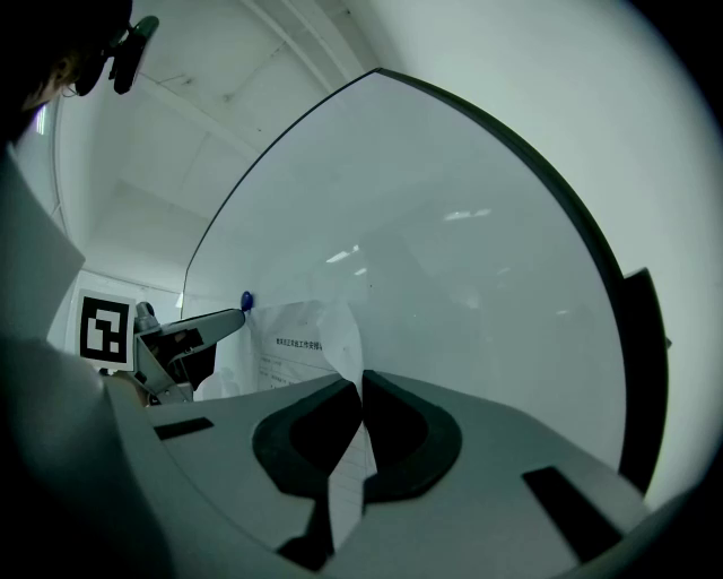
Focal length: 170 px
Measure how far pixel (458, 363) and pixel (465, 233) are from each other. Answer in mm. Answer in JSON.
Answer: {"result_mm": 80}
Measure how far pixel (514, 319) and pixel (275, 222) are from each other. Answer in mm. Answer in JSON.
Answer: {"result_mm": 277}
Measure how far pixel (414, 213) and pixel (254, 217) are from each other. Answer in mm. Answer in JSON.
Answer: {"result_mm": 287}
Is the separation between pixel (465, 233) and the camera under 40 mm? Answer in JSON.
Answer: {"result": false}
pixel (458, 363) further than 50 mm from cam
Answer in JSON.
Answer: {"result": true}
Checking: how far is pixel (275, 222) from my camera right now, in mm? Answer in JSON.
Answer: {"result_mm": 220}
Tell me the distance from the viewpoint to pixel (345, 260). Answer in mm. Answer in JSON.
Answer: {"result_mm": 140}
